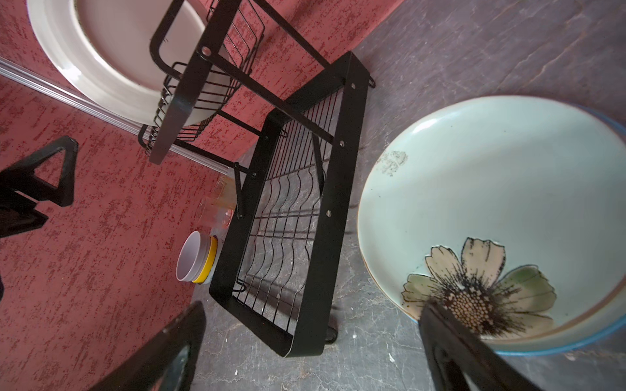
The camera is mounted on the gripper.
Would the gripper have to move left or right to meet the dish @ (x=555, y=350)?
right

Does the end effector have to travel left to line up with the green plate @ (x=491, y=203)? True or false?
false

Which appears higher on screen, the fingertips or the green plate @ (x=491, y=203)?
the green plate @ (x=491, y=203)

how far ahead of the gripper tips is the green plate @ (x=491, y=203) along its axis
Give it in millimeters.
102

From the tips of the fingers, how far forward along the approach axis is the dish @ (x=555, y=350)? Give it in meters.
0.014

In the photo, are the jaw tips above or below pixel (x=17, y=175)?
below

